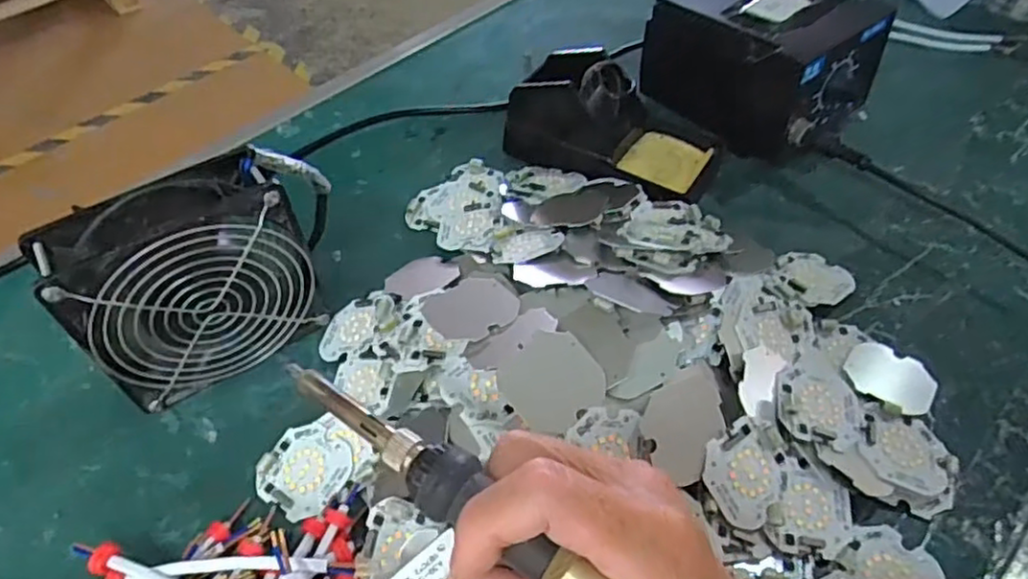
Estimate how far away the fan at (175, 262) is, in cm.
37.0
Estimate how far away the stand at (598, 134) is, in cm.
48.7
